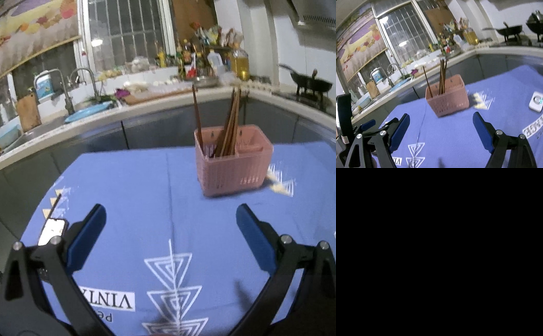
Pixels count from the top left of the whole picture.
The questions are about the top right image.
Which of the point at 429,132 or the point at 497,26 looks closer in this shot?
the point at 429,132

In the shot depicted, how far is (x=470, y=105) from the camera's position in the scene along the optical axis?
374 millimetres

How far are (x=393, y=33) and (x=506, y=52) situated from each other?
1.661 metres

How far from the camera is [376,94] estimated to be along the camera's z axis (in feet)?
3.934

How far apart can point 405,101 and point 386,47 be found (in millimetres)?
971

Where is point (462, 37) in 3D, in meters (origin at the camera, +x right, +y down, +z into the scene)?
(0.314, -0.669, 1.167)

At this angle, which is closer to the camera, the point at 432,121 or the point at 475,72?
the point at 432,121

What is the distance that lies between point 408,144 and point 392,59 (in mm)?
1291

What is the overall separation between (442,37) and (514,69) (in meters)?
1.191

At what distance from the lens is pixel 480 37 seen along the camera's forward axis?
114.5 cm

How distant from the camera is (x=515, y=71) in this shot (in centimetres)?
41.8

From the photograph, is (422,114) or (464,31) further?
(464,31)

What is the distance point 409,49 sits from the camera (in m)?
1.441

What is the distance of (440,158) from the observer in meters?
0.213

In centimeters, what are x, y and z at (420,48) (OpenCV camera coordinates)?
(-33.5, -61.5, 149.0)

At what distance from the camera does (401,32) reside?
1.338 m

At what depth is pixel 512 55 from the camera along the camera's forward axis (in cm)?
49.8

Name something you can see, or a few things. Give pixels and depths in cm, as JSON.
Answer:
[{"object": "pink utensil basket", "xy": [448, 96], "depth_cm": 35.4}, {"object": "blue tablecloth", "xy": [455, 130], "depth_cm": 29.6}]
